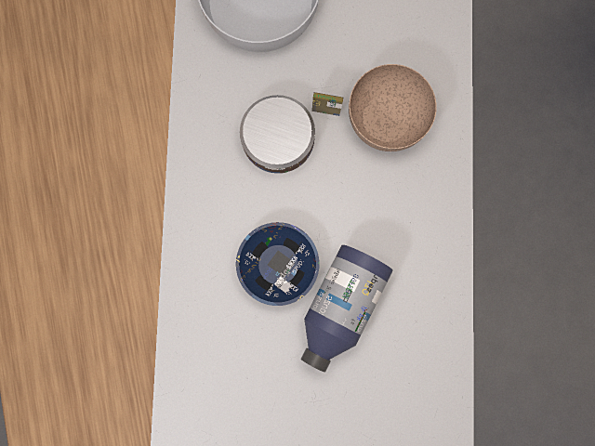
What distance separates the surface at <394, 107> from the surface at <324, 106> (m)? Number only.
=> 0.087
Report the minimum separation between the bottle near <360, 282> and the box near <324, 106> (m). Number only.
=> 0.155
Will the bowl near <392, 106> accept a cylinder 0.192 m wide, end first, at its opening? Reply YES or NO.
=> NO
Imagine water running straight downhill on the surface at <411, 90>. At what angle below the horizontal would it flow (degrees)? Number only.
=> 59
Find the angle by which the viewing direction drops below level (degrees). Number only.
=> 83
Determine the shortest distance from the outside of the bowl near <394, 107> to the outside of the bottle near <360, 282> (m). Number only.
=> 0.114
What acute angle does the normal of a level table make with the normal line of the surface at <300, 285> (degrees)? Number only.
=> 52
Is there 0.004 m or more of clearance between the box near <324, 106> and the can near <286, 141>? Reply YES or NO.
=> YES
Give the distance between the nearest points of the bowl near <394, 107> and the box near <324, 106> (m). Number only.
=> 0.007
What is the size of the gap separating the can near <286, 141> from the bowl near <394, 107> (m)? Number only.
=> 0.040
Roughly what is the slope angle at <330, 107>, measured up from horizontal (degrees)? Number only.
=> 90
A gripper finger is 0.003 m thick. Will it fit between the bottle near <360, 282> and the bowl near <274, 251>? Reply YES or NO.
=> YES
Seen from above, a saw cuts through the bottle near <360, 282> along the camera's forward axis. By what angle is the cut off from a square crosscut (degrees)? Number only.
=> 63
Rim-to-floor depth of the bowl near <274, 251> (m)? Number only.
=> 0.025
